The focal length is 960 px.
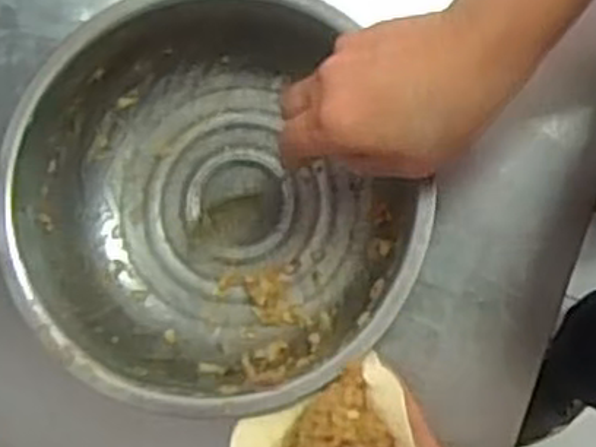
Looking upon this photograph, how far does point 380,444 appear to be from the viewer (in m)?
0.498

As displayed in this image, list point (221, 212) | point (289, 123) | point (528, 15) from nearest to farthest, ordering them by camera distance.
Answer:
point (528, 15) < point (289, 123) < point (221, 212)

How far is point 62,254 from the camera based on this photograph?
0.588 m

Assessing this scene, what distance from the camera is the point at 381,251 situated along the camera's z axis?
584 mm

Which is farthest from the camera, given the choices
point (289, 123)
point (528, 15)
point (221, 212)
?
point (221, 212)

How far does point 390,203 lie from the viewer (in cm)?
58.4

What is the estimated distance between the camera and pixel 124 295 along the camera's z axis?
60.5cm

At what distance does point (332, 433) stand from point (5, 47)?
0.335m

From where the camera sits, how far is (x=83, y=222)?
60.6 centimetres

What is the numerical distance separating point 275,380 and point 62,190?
0.588 ft

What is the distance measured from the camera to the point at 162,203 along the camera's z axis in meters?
0.620

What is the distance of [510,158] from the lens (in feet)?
1.914

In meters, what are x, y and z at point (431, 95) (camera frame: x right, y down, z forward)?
(0.062, -0.059, 0.438)

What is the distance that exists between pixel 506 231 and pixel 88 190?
26.0 cm

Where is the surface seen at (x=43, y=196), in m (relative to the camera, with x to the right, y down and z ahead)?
(-0.148, -0.017, 0.584)

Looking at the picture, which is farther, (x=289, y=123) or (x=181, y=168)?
(x=181, y=168)

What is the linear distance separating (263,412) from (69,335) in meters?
0.114

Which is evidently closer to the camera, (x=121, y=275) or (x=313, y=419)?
(x=313, y=419)

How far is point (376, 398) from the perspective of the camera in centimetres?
50.6

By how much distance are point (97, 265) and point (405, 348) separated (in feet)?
0.637

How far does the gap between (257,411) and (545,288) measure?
0.197m

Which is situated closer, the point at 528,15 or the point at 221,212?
the point at 528,15

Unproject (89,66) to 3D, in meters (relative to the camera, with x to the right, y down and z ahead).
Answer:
(-0.120, -0.092, 0.566)
